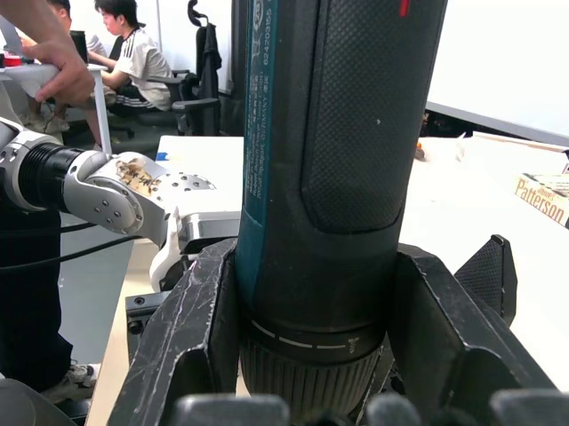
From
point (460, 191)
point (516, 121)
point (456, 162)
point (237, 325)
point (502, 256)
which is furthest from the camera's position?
point (516, 121)

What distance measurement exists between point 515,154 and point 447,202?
232mm

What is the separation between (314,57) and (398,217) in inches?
1.39

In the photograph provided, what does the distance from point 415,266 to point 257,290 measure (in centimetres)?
3.3

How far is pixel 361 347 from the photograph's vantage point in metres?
0.078

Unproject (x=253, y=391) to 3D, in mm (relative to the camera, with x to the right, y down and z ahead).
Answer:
(-9, 45, 89)

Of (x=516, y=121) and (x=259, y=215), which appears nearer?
(x=259, y=215)

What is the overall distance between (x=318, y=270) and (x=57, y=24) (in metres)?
0.640

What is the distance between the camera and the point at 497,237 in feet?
0.400

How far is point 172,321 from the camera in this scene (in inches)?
2.39

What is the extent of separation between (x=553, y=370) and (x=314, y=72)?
0.287m

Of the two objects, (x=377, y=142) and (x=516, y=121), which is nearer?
(x=377, y=142)

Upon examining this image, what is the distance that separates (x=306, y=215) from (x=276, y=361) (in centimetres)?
3.6

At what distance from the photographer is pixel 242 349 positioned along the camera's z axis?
85mm

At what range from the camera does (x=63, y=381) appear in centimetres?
89.7

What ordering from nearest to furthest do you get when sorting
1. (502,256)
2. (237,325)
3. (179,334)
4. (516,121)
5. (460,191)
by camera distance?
(179,334), (237,325), (502,256), (460,191), (516,121)

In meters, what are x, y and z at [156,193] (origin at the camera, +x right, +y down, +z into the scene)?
(-0.101, -0.016, 0.264)

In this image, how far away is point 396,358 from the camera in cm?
8.0

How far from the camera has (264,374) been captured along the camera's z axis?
0.082 meters

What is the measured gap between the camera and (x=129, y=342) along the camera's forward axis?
182 millimetres

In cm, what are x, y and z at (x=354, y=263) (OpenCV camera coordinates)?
(1.3, 1.0, 6.9)

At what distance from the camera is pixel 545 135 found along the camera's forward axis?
0.842 m

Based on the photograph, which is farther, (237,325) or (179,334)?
(237,325)
